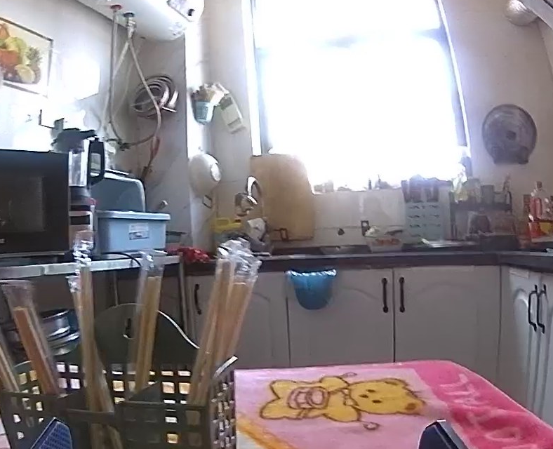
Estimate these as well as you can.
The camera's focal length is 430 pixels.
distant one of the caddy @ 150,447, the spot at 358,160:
The spot at 358,160.
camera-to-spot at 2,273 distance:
88.1 cm.
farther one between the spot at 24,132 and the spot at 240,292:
The spot at 24,132.
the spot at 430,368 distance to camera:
63.8 cm.
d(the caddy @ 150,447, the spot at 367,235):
182.8 cm.
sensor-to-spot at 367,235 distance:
199.4 cm.
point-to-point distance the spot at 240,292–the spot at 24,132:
153.3 cm.
